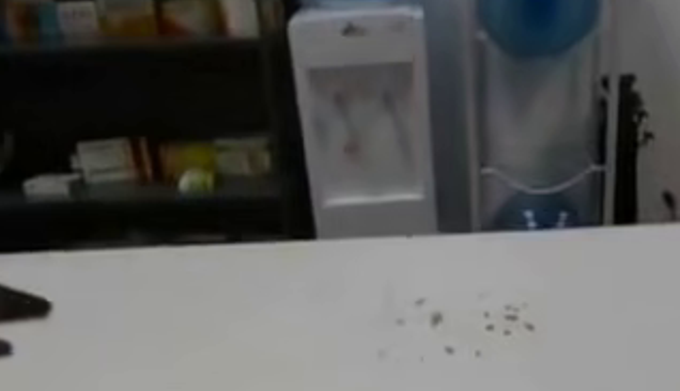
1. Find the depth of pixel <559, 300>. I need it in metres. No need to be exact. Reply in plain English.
It's roughly 0.5 m from the lens.
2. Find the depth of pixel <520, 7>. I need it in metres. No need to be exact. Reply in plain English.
It's roughly 1.5 m from the lens.
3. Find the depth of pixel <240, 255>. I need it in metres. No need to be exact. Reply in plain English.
It's roughly 0.6 m from the lens.
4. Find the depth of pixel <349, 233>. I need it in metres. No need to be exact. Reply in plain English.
It's roughly 1.8 m from the lens.
